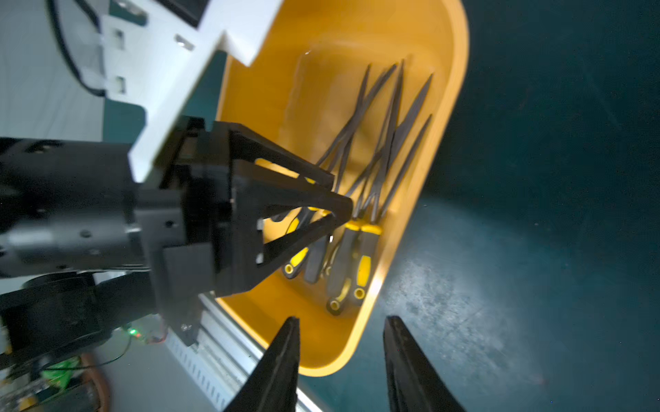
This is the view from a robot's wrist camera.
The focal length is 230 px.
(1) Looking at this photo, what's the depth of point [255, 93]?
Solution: 20.1 centimeters.
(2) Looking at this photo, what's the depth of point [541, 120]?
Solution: 14.8 centimeters.
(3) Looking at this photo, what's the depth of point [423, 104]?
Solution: 17.6 centimeters.
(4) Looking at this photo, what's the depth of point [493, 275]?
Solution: 16.2 centimeters.
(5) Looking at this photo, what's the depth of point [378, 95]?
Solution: 19.2 centimeters.
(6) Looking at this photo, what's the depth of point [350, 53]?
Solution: 20.1 centimeters.
